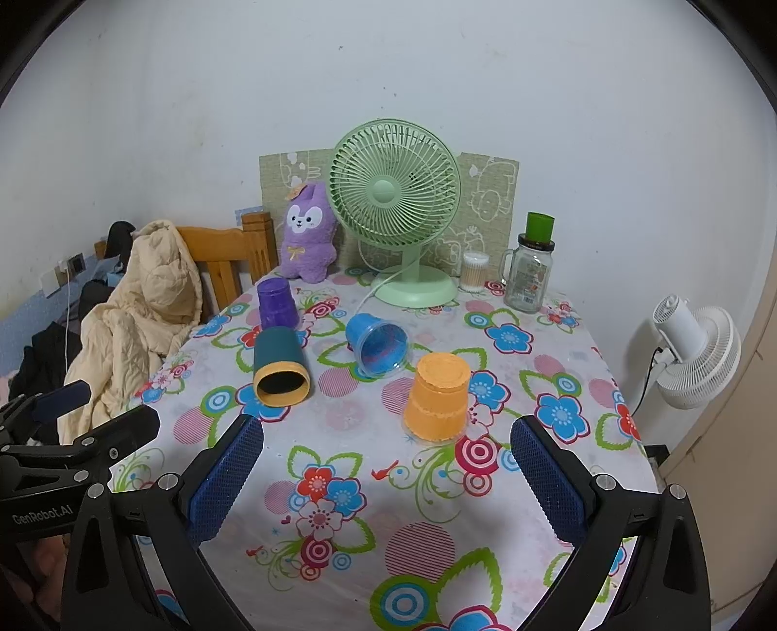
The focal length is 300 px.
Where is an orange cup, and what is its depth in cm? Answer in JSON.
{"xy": [435, 412], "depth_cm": 27.7}
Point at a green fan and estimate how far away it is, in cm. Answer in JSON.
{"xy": [395, 185], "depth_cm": 39.4}
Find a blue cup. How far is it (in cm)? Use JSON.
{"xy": [379, 342], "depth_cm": 42.3}
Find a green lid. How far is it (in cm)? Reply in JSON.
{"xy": [538, 224], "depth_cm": 45.6}
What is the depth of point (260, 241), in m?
0.67
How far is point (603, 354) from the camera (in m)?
0.69
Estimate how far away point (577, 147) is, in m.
0.45
